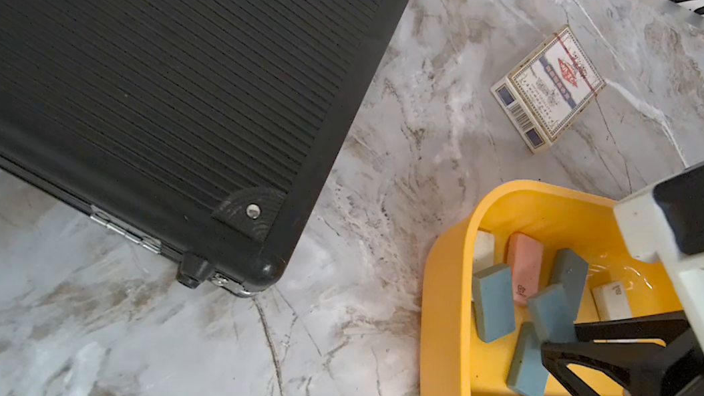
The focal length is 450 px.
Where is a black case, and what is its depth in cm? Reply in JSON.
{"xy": [124, 9], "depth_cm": 19.6}
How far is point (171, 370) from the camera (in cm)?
23.4
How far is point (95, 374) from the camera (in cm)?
22.2
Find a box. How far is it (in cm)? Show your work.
Location: (556, 81)
Opposite edges: (524, 59), (574, 118)
Size in the image = √((574 - 524)² + (118 - 59)²) = 77 px
Real size ≈ 5.7 cm
Distance = focal length · real size / size in the image = 450 · 5.7 / 77 = 33.3 cm
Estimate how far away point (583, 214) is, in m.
0.289
